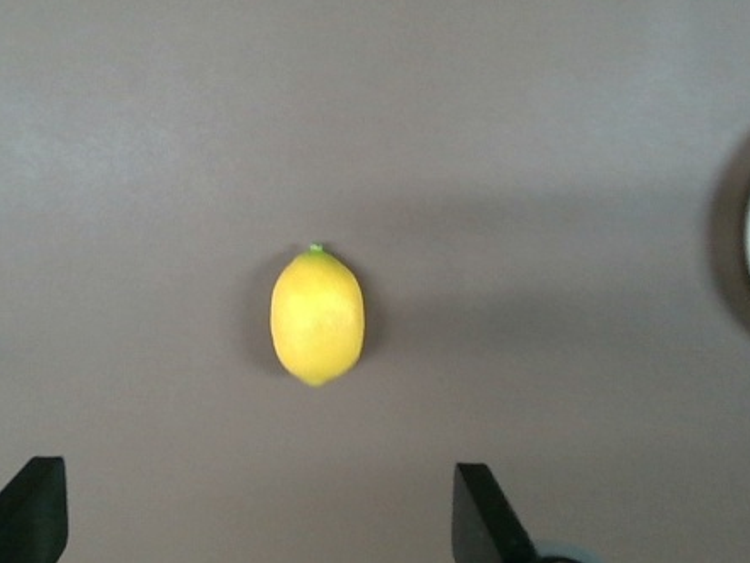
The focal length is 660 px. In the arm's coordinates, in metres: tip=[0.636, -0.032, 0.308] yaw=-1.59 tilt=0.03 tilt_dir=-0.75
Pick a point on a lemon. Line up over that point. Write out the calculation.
Lemon: pixel (318, 307)
Going straight down, the gripper lands at: (278, 315)
Gap right in the image: about 0.026 m
Gap up in the image: about 0.005 m
Image right, in the arm's axes = (cos(yaw), sin(yaw)) = (cos(-1.59), sin(-1.59)) = (-0.019, -1.000)
Image up, in the arm's axes = (-sin(yaw), cos(yaw)) = (1.000, -0.019)
Move = gap right * image right + gap up * image up = 0.026 * (-0.019, -1.000) + 0.005 * (1.000, -0.019) = (0.005, -0.026) m
Target = tip + move = (0.636, -0.032) + (0.005, -0.026) = (0.641, -0.058) m
Distance to move = sqrt(0.005^2 + (-0.026)^2) = 0.026 m
Lined up before the move (within 0.02 m)? 0.026 >= 0.02, so no
